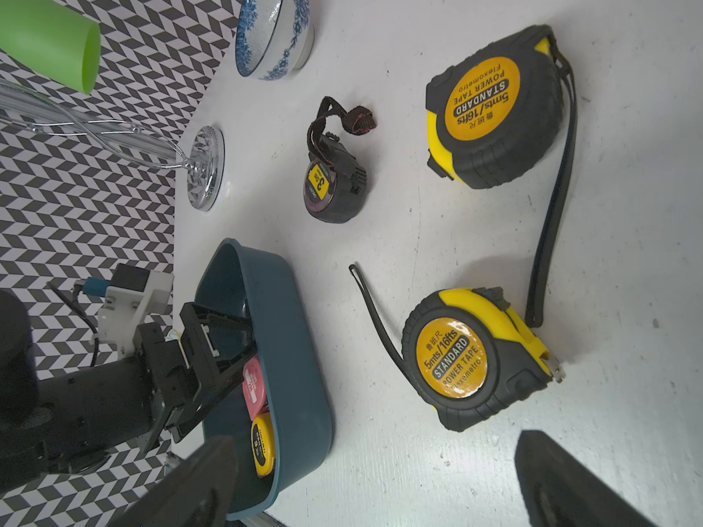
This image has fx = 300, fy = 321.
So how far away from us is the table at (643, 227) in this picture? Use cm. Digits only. 12.9
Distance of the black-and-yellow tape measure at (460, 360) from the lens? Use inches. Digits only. 5.8
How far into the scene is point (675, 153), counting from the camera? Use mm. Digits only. 125
